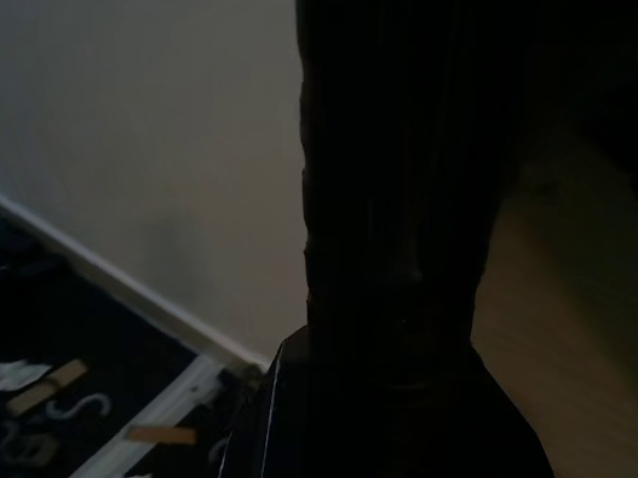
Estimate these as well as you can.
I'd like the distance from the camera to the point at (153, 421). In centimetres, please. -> 84.7 cm
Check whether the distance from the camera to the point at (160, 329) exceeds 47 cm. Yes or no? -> yes
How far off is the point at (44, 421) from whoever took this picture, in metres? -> 0.846 m
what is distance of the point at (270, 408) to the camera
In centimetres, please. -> 6.7 cm
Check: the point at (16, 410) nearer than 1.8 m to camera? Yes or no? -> yes
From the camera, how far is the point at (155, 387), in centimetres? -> 89.5 cm
